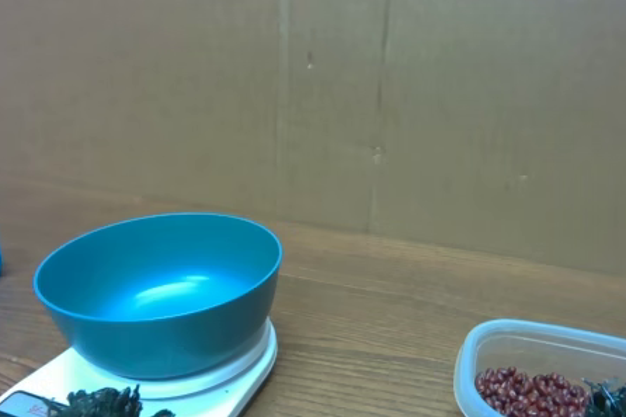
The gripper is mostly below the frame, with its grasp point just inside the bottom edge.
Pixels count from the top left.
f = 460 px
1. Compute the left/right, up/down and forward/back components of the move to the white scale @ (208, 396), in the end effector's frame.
110 mm left, 158 mm down, 174 mm forward.
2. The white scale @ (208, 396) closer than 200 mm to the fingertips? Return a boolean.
False
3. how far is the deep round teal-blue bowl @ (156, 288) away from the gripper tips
Around 356 mm.
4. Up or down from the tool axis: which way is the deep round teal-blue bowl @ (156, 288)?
Down.
